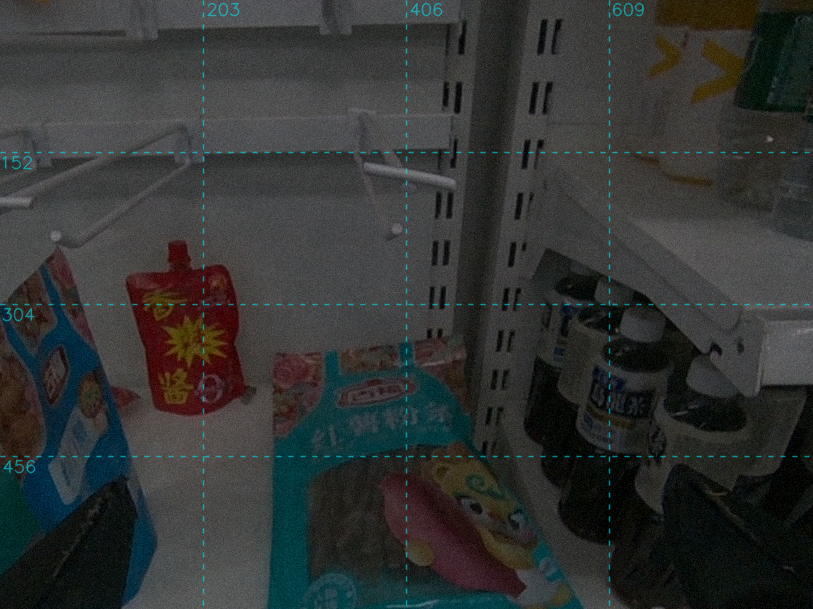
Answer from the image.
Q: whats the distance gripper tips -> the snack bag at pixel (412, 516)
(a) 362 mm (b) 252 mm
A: (a)
